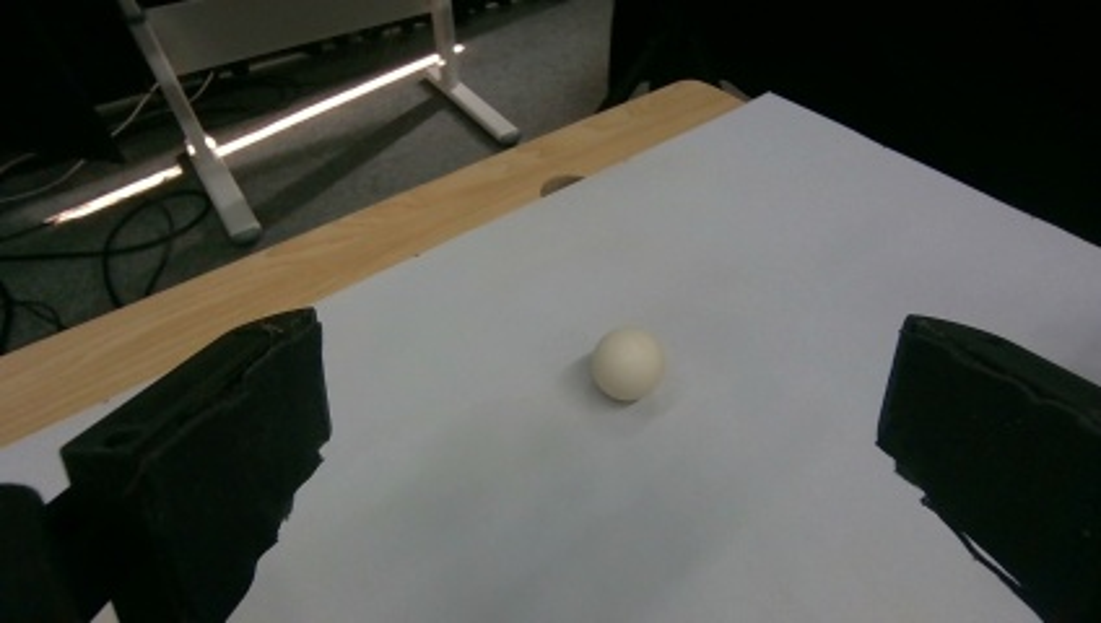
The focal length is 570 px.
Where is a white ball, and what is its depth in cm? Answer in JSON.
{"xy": [629, 356], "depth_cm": 29.9}
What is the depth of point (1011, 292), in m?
0.383
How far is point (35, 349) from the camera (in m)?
0.363
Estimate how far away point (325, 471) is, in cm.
28.9
